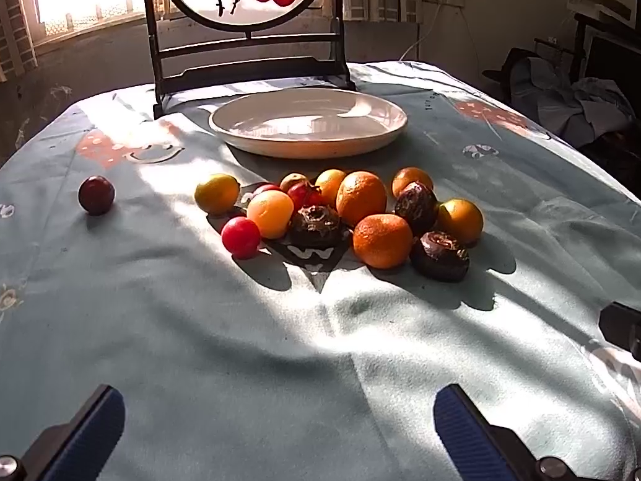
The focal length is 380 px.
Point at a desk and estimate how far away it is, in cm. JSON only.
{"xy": [246, 367], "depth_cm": 22.1}
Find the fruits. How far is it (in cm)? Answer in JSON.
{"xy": [361, 194], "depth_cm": 28.9}
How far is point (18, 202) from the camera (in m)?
0.39
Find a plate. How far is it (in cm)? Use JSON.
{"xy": [309, 123], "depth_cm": 51.0}
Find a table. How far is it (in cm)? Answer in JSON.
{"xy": [215, 380], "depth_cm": 21.5}
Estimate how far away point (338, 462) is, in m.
0.17
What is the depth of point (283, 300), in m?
0.26
